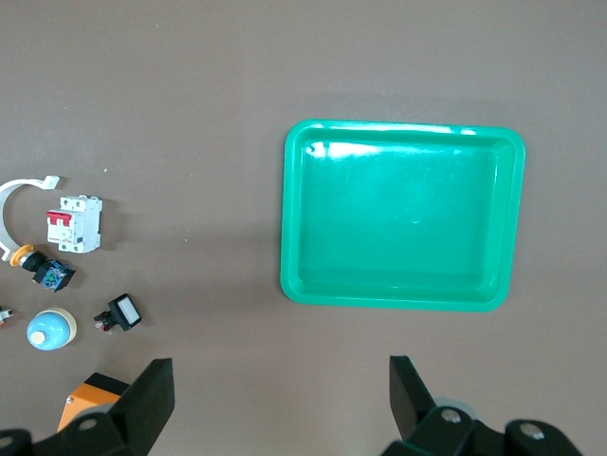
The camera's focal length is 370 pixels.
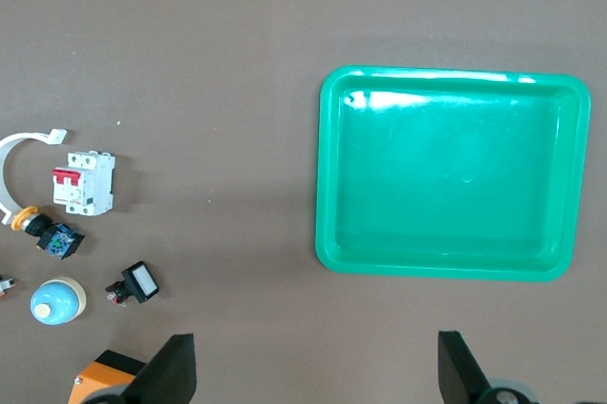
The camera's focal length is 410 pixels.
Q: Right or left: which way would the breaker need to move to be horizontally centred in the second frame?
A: right
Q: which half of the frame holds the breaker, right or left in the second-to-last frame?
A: left
